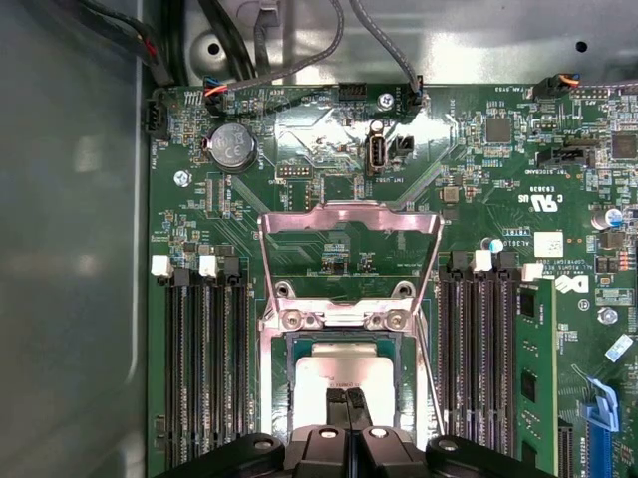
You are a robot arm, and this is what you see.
What is the distance between the camera and the cpu cover at (349,213)?
A. 44 millimetres
B. 75 millimetres
C. 213 millimetres
D. 126 millimetres
Answer: D
Is the distance from the camera to the point at (489,180) greater than the distance to the point at (372,432)?
A. Yes
B. No
Answer: A
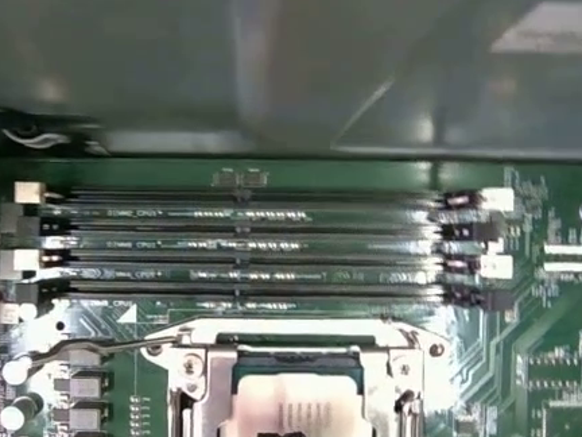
What is the distance between the camera and the point at (128,192)?
A. 108 millimetres
B. 67 millimetres
C. 173 millimetres
D. 278 millimetres
Answer: C
Is the distance from the camera to the point at (558,262) greater than the distance to the point at (112,100)?
A. No
B. Yes
Answer: B
